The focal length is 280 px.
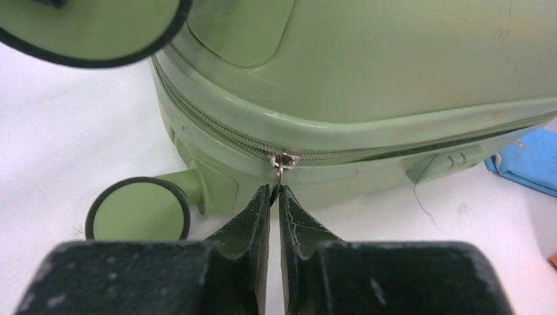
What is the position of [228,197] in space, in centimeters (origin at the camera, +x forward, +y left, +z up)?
(17.8, 3.0, -2.4)

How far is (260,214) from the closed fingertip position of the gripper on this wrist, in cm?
5.1

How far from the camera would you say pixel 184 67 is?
10.9 cm

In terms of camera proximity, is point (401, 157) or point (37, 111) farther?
point (37, 111)

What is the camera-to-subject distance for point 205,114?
0.411 ft

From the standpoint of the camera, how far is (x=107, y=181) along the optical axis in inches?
8.71

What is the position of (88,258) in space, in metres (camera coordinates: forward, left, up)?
(0.033, 0.022, -0.012)

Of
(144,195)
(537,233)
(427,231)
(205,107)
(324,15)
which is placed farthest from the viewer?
(537,233)

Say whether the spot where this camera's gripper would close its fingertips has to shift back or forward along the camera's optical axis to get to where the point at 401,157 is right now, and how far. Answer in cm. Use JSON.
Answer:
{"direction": "forward", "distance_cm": 3.0}

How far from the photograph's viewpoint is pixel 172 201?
169 millimetres

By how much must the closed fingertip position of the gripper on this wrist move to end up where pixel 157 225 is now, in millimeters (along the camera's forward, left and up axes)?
(13, 67, -22)

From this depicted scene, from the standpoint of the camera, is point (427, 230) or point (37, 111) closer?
point (37, 111)

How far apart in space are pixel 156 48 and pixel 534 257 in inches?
16.16

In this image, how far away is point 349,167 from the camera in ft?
0.539

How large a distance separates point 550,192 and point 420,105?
394 mm

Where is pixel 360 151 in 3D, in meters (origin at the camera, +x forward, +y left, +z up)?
(0.156, -0.046, 0.004)

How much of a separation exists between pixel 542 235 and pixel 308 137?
0.375m

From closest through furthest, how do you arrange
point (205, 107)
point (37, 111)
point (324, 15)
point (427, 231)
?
1. point (324, 15)
2. point (205, 107)
3. point (37, 111)
4. point (427, 231)

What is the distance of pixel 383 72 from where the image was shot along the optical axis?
12.0 cm

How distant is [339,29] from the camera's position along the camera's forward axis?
10.0cm

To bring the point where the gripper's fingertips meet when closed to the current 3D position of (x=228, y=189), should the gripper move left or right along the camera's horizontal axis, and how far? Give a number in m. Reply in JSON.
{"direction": "left", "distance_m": 0.028}

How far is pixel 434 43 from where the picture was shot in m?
0.117

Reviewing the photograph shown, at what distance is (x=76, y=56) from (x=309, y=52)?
0.072 meters

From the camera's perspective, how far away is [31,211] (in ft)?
0.632

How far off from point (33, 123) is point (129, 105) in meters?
0.074

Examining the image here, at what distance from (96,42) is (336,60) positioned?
79 mm
